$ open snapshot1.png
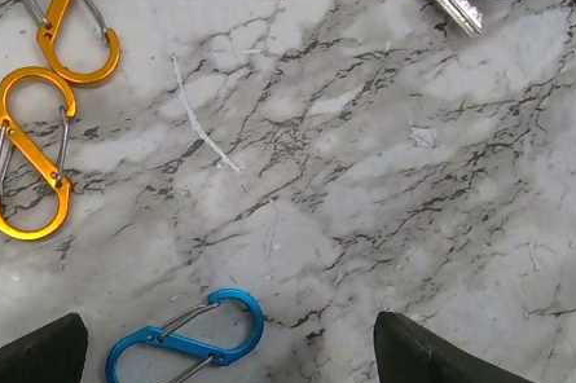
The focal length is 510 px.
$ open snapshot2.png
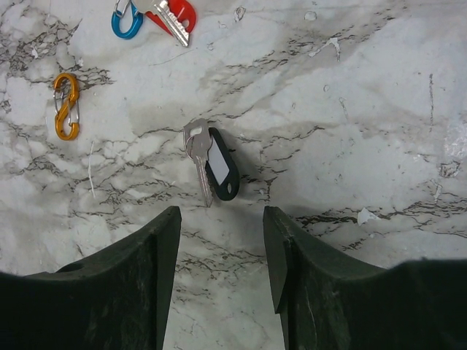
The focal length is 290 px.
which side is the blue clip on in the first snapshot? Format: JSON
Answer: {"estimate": "left"}
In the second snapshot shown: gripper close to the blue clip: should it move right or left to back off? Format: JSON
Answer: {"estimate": "right"}
